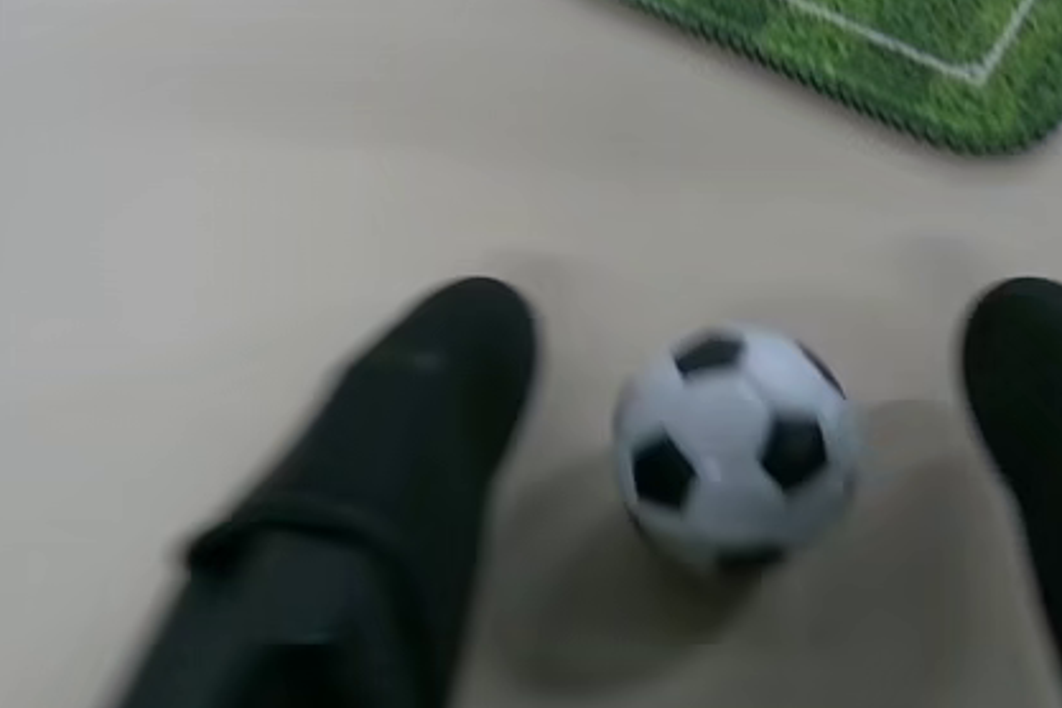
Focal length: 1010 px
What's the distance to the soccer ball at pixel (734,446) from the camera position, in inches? Around 3.6in.
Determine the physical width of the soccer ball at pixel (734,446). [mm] 24mm or so.
